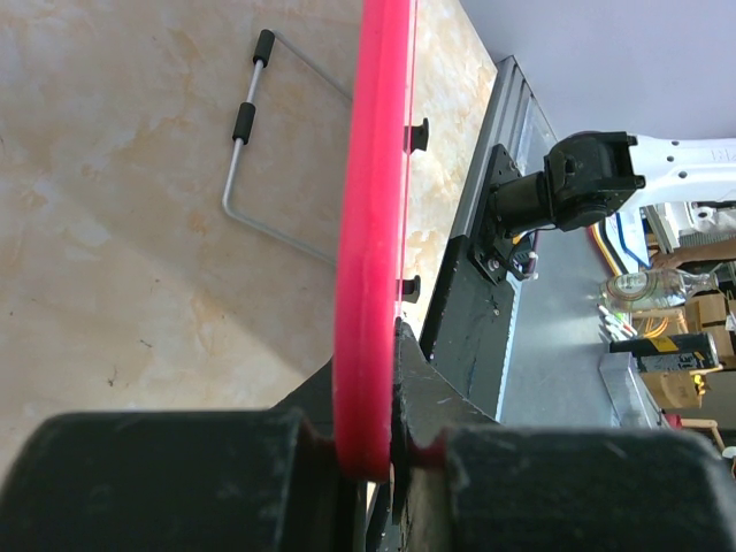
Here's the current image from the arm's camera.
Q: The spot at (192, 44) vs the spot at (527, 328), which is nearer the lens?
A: The spot at (192, 44).
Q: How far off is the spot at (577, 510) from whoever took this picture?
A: Roughly 0.030 m.
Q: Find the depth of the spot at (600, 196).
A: Roughly 0.419 m.
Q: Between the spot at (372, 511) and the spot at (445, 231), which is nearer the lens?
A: The spot at (372, 511).
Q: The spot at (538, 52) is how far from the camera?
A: Roughly 0.694 m.
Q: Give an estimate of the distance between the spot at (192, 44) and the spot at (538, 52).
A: Roughly 0.593 m.
